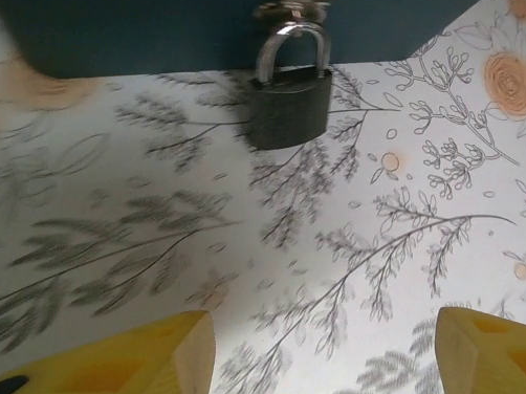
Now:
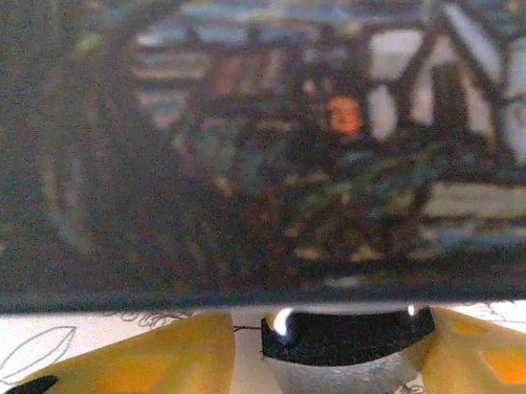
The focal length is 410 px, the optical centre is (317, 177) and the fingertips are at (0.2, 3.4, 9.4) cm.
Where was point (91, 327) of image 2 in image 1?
[120, 134]
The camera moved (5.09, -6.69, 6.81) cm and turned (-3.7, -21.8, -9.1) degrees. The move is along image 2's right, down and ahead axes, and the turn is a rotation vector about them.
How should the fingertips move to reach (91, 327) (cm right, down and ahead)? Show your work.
Match in image 1: (120, 134)
Lens distortion: small
With the camera's turn undone = (120, 134) rotated by (3.7, 21.8, 9.1) degrees = (298, 96)
Parallax in y = 96 - 327 = -231 px
Pixels from centre = 96 - 177 = -81 px
Depth = (focal length × move down - pixels from centre × move ahead) / parallax = (410 × (-6.69) - (-81) × 6.81) / (-231) = (-2742.9 - (-551.61)) / (-231) = -2191.29 / (-231) = 9.5 cm
Right of the camera = (x - centre x) × depth / focal length = (91 - 317) × 9.5 / 410 = -5.2 cm
Down from the camera = (y - centre y) × depth / focal length = (327 - 177) × 9.5 / 410 = 3.5 cm
From the fingertips = (right, down, depth) - fingertips = (-5.2, 3.5, 9.5) - (0.2, 3.4, 9.4) = (-5.4, 0.1, 0.1) cm
Between the fingers? no
